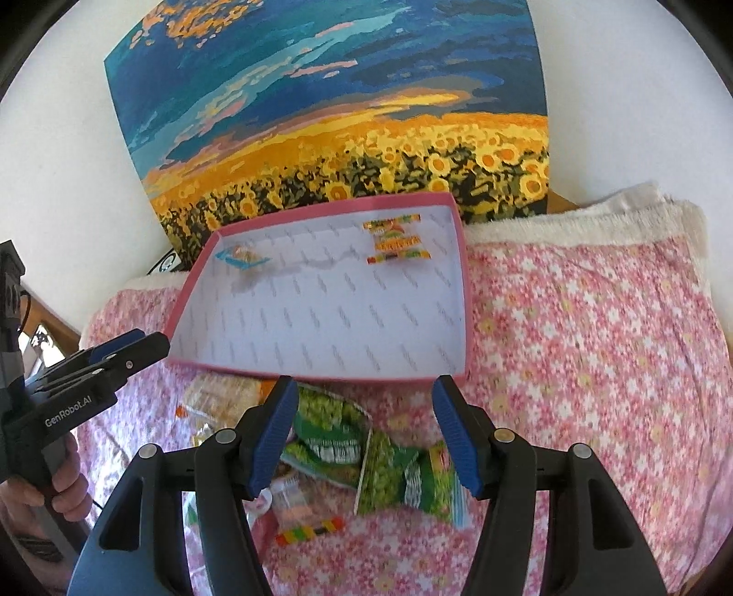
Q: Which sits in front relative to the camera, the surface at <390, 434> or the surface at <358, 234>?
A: The surface at <390, 434>.
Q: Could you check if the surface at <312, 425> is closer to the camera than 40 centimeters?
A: Yes.
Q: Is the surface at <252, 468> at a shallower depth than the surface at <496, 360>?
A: Yes.
